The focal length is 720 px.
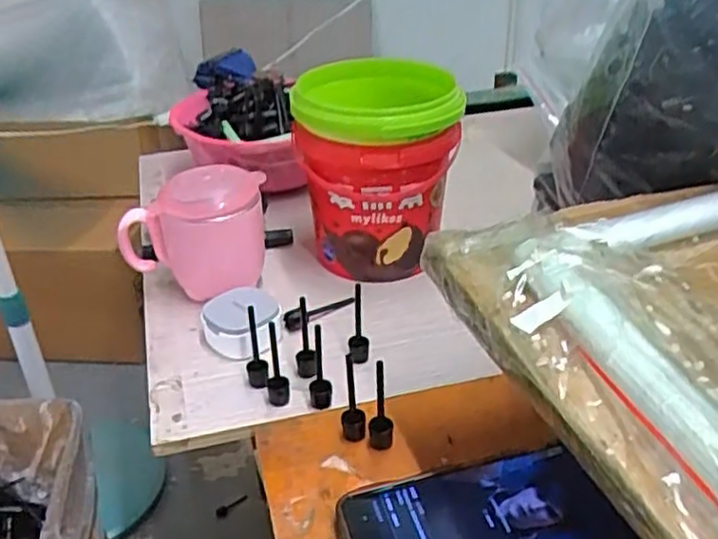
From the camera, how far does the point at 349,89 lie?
24.47 inches

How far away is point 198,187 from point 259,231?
57 millimetres

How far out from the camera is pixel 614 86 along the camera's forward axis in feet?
1.46

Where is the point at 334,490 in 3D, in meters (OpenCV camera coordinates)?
(-0.014, 0.128, 0.421)

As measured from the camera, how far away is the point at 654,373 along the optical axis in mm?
273

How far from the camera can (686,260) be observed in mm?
361

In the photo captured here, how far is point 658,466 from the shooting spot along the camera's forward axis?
24.5cm

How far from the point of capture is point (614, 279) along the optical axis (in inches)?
13.03

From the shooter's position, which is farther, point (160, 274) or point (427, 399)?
point (160, 274)

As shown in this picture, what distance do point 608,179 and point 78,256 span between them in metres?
1.25

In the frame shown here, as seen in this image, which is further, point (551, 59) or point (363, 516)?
point (551, 59)

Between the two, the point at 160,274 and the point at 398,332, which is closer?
the point at 398,332

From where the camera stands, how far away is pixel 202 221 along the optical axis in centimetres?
53.7

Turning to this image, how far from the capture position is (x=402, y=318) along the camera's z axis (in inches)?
22.25

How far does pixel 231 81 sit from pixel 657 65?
0.56m

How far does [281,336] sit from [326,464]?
141mm

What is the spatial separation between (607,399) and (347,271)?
360 mm

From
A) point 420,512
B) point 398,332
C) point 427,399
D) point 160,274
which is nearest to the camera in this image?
point 420,512

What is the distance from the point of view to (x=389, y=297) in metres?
0.60

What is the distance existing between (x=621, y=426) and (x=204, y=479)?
1195 mm

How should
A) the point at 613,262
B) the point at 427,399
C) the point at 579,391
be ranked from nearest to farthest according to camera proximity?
the point at 579,391 < the point at 613,262 < the point at 427,399

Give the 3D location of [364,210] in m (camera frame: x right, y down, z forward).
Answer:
(0.004, -0.046, 0.565)

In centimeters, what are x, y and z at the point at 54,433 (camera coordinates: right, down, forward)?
(-36.7, 19.8, 87.2)
